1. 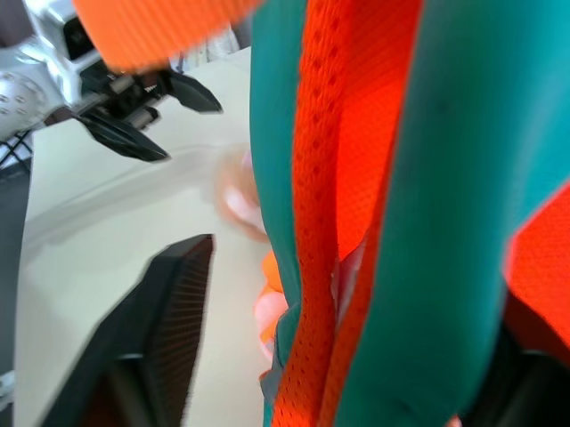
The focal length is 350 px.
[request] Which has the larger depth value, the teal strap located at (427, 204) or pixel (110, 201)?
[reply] Between the teal strap located at (427, 204) and pixel (110, 201), the object deeper in the scene is pixel (110, 201).
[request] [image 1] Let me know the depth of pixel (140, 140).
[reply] The camera is separated from pixel (140, 140) by 26.1cm.
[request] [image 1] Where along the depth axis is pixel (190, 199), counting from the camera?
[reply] The camera is separated from pixel (190, 199) by 36.2cm.
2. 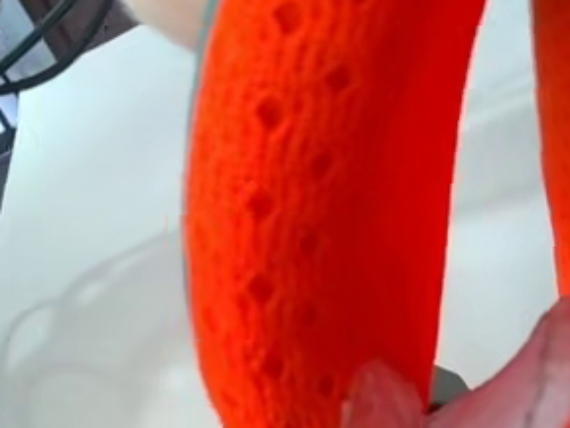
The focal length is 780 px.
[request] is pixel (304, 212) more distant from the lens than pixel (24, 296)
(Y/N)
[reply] N
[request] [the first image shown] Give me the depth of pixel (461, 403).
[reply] Looking through the camera, pixel (461, 403) is about 6.3cm away.
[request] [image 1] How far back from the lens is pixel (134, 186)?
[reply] Pixel (134, 186) has a depth from the camera of 41.0cm.
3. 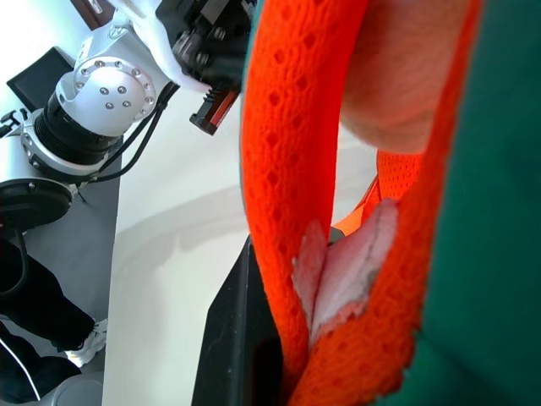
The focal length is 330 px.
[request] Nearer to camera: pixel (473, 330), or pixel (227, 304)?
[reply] Between pixel (227, 304) and pixel (473, 330), the nearer to the camera turns out to be pixel (473, 330).
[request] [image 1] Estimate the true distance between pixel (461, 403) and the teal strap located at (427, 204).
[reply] A string stretched from pixel (461, 403) to the teal strap located at (427, 204) would measure 3.8cm.
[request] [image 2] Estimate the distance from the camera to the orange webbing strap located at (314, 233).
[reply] The z-distance from the camera to the orange webbing strap located at (314, 233) is 5.3cm.
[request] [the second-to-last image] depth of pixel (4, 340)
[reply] The distance between the lens and pixel (4, 340) is 40.1cm.
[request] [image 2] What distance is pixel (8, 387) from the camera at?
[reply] The range from the camera to pixel (8, 387) is 36.9cm.
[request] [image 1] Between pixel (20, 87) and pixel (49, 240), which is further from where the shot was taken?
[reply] Between pixel (20, 87) and pixel (49, 240), the one that lies farther from the camera is pixel (49, 240).
